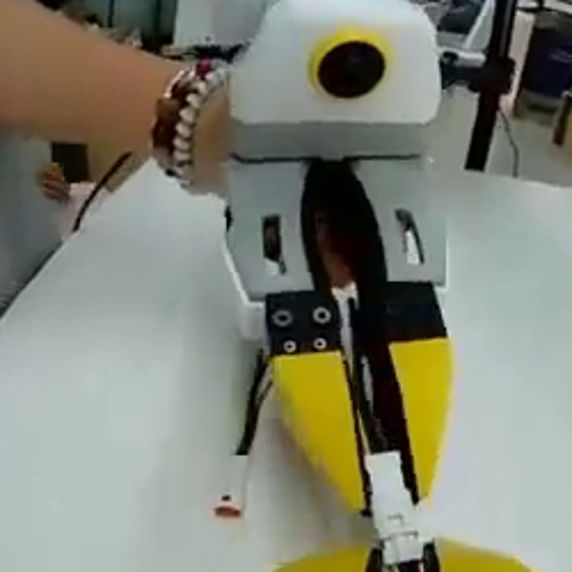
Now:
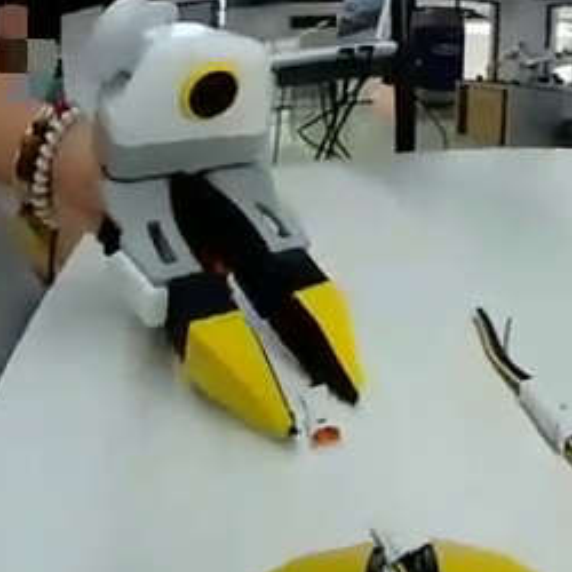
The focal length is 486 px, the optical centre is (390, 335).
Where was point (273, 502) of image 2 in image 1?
[164, 563]
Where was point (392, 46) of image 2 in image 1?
[480, 59]
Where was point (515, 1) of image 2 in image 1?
out of view
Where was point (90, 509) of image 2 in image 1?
[20, 510]
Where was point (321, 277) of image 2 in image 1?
moved
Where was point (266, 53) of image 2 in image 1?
moved
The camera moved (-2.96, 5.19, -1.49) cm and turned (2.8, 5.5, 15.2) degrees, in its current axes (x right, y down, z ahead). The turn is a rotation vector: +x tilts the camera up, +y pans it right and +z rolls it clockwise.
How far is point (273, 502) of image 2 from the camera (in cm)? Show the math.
Match in image 1: (164, 563)
Lens distortion: too large to triangulate
Depth by eye ~ 14.5 cm
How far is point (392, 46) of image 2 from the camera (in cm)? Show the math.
Match in image 1: (480, 59)
Lens distortion: too large to triangulate
Depth by eye ~ 54.5 cm
